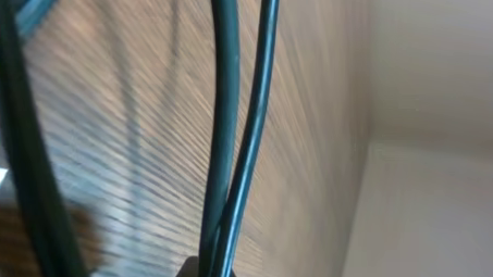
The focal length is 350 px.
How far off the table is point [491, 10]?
~132 millimetres
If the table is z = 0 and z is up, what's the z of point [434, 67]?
~88 millimetres
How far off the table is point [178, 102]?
~0 millimetres
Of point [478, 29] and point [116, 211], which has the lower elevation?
Point [116, 211]
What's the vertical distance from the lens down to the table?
~67 millimetres
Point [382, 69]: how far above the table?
~17 millimetres
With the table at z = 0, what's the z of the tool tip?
~26 millimetres
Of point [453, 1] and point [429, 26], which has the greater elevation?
Point [453, 1]
